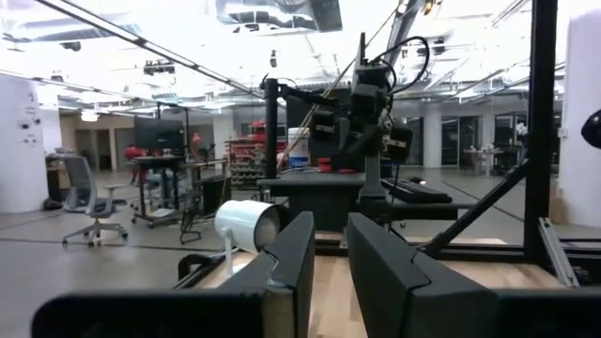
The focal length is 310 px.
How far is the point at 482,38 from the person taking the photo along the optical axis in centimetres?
454.2

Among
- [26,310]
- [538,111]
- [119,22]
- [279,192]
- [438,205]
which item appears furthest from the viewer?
[119,22]

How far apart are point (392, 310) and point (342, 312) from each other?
0.488 m

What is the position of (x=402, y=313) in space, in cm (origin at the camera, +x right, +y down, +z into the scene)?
(2.0, 2.8, 6.1)

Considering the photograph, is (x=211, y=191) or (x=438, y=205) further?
(x=211, y=191)

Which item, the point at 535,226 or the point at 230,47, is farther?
the point at 230,47

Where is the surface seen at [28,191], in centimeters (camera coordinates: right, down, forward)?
(-409.2, 28.5, 449.0)

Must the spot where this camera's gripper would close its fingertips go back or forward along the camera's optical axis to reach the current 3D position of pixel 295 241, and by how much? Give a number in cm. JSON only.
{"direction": "back", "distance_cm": 2.9}

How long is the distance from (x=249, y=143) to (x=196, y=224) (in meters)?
1.335

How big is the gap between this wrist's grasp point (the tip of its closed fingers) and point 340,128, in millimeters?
449

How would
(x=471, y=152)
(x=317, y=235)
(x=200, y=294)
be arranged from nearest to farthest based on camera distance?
(x=200, y=294)
(x=317, y=235)
(x=471, y=152)

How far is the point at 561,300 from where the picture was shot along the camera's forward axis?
3.5 cm

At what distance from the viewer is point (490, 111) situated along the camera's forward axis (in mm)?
4712

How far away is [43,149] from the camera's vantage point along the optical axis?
4.765 metres

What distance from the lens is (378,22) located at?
4226mm

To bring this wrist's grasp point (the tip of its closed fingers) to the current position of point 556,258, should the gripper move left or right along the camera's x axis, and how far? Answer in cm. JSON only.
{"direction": "right", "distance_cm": 49.2}

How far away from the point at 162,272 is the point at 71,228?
84.40 inches

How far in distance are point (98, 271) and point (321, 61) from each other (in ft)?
13.616

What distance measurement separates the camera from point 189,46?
4.841 meters

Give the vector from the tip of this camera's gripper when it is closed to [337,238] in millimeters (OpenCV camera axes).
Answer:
(82, 160, 705)

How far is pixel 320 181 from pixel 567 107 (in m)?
3.666

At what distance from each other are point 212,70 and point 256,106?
0.915 m

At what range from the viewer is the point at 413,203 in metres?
1.024

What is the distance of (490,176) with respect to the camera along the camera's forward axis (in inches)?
179.16

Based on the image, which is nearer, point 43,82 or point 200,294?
point 200,294

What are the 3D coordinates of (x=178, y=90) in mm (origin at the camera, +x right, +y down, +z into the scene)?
(-2135, -1398, 5211)

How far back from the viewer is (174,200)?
13.742 ft
